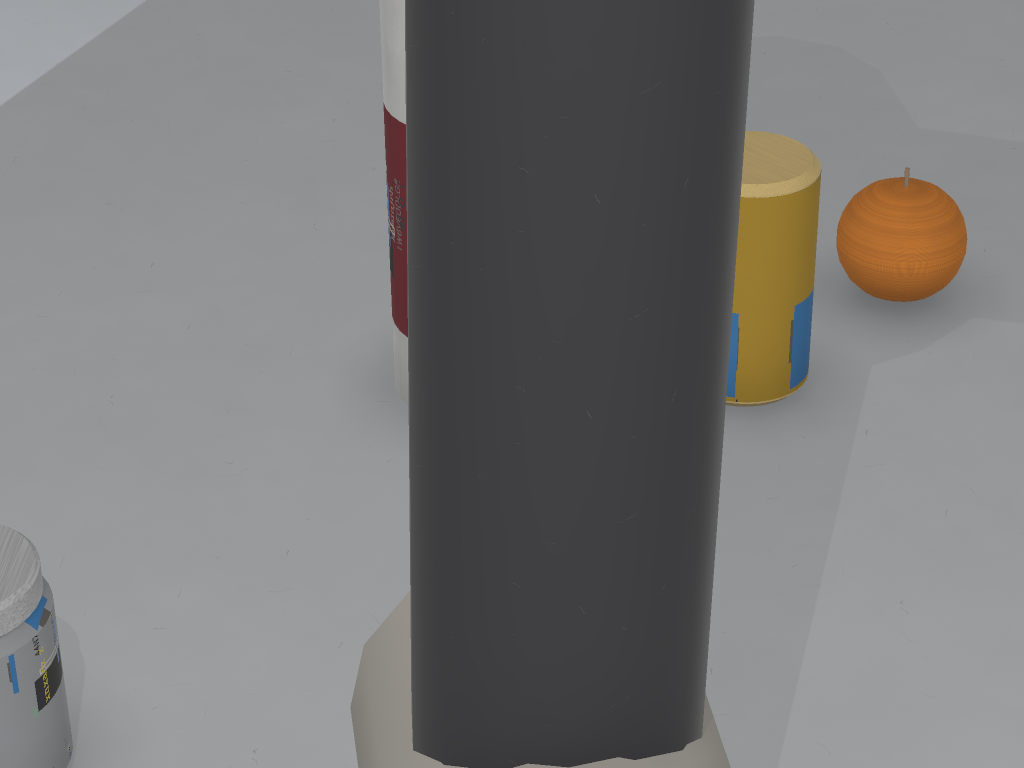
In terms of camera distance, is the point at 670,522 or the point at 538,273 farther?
the point at 670,522

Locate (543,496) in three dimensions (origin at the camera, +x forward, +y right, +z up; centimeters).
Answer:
(56.7, 0.7, -2.7)

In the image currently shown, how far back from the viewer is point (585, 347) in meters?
0.544

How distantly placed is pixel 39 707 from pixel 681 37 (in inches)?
19.54

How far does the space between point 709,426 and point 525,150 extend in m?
0.096

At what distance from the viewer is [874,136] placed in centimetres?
144.0

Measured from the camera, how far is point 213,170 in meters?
1.409

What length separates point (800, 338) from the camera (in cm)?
116.8

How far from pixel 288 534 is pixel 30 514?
0.122 meters

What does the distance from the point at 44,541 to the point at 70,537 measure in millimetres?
12

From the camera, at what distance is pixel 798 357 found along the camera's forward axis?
1173 mm

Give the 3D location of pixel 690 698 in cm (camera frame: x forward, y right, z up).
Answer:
(62.3, 4.6, -8.2)

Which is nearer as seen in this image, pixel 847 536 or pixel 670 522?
pixel 670 522

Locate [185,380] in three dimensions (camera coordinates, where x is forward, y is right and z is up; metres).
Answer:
(1.206, -0.164, 0.002)

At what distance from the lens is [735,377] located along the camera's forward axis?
3.827 ft

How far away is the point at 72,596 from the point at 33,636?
0.501ft

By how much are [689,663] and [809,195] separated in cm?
54.7

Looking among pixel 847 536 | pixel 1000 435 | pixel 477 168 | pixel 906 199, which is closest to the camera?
pixel 477 168

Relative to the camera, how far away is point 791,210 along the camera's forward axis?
1.123 metres

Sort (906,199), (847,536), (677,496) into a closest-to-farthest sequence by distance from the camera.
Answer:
(677,496)
(847,536)
(906,199)

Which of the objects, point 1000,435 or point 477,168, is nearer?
point 477,168

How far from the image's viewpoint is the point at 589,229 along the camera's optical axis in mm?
529

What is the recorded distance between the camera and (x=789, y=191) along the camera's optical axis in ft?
3.666
